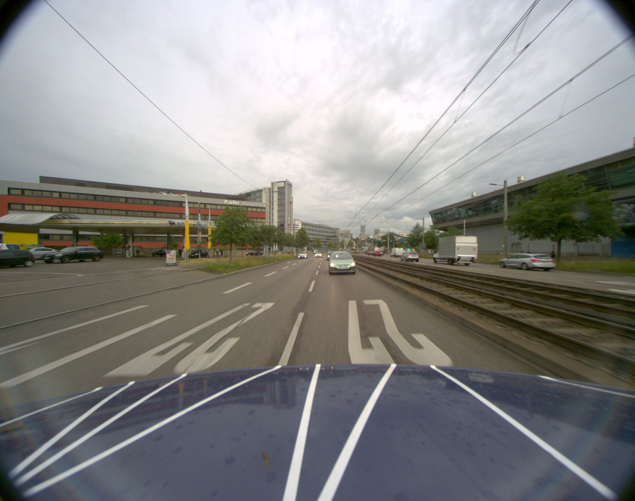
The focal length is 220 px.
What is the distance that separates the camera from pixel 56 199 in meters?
62.6

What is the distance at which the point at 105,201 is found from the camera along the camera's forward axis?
6715 centimetres

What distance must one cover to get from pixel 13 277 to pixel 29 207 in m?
79.7

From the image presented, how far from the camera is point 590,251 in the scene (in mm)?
39228

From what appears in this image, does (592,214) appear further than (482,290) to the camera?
Yes

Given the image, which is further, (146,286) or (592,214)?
(592,214)

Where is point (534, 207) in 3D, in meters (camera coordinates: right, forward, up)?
(24.48, 25.29, 5.21)

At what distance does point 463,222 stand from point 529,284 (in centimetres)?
6633

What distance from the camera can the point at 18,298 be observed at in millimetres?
7788

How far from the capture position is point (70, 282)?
439 inches

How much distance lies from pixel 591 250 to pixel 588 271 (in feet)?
107

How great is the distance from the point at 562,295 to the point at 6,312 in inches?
686

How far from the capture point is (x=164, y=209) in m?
73.4

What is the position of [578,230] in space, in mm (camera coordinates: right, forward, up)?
(25236, 21690, 2191)

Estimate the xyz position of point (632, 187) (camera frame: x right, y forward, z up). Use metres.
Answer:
(43.84, 31.15, 9.11)

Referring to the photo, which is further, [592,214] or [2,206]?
[2,206]

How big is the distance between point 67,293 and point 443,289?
15.4m

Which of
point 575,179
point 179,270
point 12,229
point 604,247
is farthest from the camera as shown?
point 604,247

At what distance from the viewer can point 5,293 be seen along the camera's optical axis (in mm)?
8330

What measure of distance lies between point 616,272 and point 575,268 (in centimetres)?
341

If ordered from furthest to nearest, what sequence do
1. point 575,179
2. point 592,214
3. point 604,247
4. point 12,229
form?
point 604,247, point 12,229, point 575,179, point 592,214

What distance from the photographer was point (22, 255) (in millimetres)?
17653

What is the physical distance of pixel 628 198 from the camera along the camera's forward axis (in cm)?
3214
